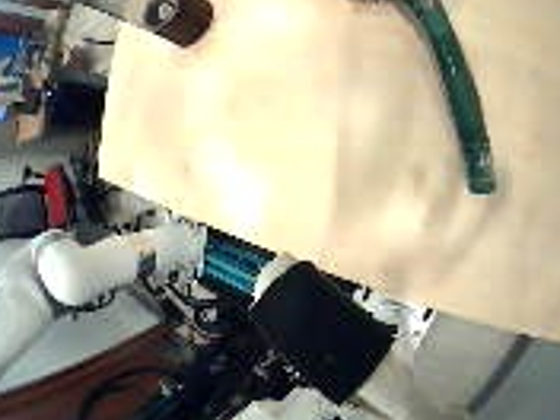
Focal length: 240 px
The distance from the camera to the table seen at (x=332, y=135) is 34 cm.
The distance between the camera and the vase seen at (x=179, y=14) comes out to 32 cm.
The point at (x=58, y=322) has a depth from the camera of 110 cm.
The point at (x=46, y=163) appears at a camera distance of 161 cm.
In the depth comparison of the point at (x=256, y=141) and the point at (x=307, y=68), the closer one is the point at (x=307, y=68).
